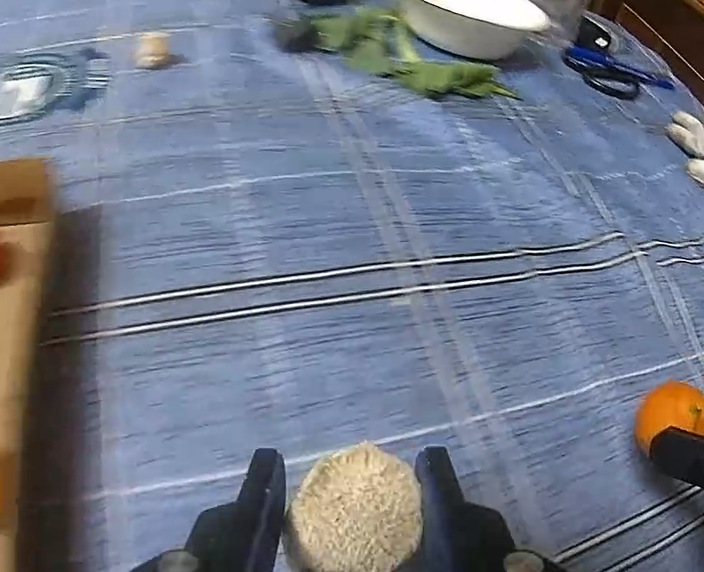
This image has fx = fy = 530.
From the camera, how far is point column 356, row 346 in m? -> 0.226
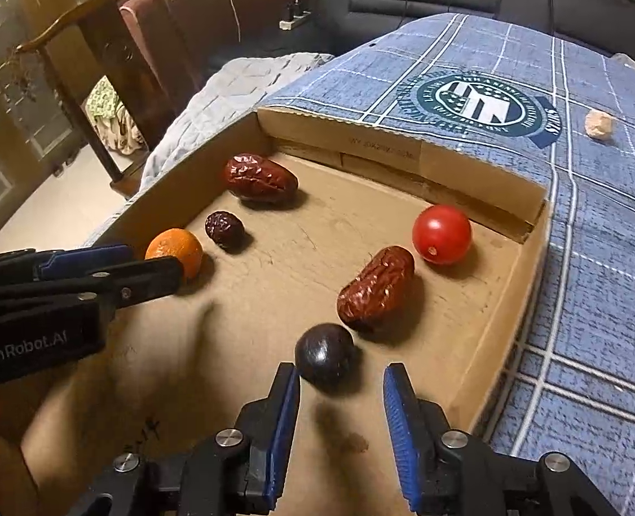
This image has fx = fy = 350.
From the camera, how far is point column 309, row 486 in m? -> 0.112
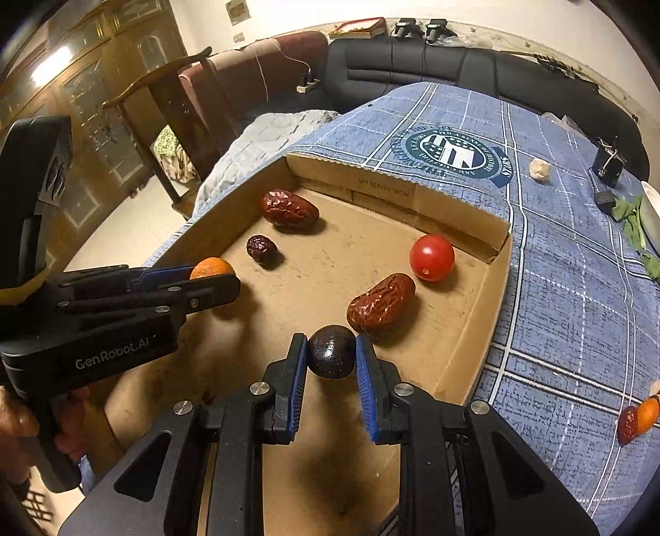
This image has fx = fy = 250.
From the camera, how far is point column 542, row 281 in m? -> 0.140
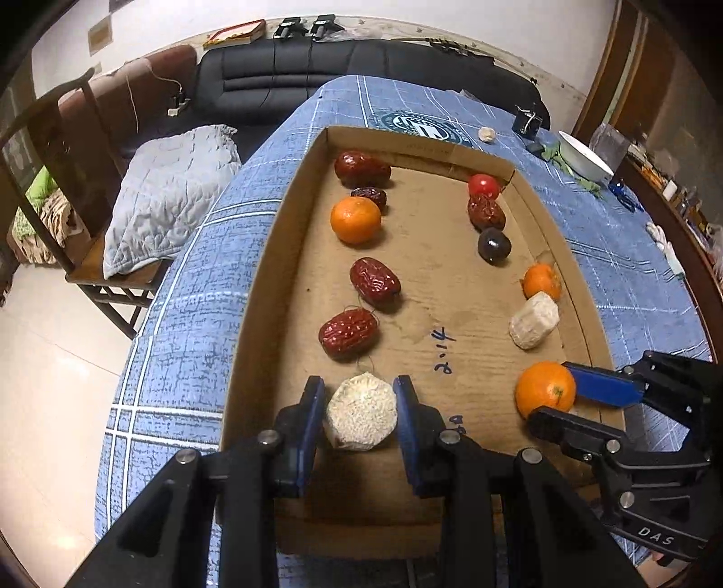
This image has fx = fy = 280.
From the camera, how far is point column 484, row 407 in m? -> 0.128
